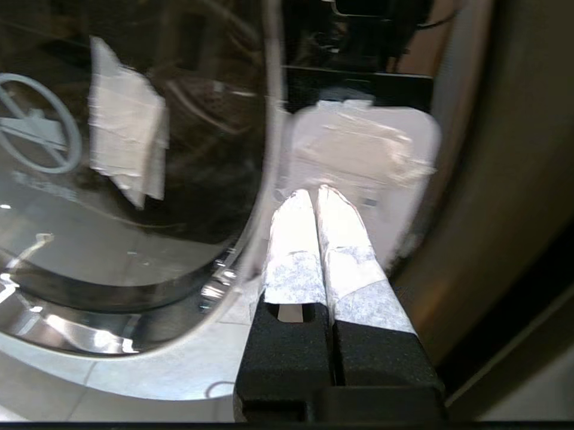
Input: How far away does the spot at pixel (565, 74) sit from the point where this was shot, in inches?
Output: 5.7 in
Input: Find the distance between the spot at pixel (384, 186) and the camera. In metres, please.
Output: 0.151 m
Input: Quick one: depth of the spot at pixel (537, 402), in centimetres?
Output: 22.7 cm
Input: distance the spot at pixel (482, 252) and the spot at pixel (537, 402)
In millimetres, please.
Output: 100 mm
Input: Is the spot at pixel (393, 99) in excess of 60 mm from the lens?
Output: yes
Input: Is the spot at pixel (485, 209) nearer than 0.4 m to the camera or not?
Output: yes
